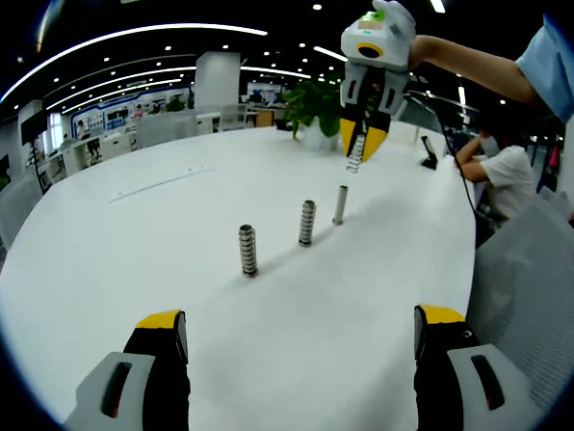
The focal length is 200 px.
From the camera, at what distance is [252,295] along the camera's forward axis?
186 mm

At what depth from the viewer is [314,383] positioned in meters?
0.11

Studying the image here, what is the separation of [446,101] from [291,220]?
6260mm

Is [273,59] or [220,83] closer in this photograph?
[220,83]

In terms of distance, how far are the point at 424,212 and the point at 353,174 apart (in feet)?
0.71

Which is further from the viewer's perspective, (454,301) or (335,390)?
(454,301)

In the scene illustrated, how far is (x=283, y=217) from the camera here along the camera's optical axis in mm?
311

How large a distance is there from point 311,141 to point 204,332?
2.279ft

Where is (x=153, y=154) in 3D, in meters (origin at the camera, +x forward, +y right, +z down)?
(0.656, -0.527, -0.237)

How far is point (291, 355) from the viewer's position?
13.5 centimetres

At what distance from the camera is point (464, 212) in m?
0.36

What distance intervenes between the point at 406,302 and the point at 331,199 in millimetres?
235

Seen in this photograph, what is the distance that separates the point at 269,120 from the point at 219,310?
4.54 m

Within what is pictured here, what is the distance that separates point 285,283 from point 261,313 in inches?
1.70

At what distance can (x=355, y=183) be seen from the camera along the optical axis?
44.8 centimetres

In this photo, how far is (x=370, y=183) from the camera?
0.46 metres

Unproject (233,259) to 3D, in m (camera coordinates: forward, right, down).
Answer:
(0.228, -0.062, 0.051)

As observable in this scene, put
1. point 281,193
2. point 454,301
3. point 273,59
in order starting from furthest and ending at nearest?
point 273,59, point 281,193, point 454,301

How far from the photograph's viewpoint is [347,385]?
11.0 cm

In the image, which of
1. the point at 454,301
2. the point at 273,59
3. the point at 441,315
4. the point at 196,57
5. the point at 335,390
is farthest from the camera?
the point at 273,59

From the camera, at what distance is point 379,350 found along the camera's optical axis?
0.13m

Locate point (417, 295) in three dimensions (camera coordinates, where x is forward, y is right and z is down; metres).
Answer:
(0.181, 0.144, 0.089)

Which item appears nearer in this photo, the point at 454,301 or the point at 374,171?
the point at 454,301
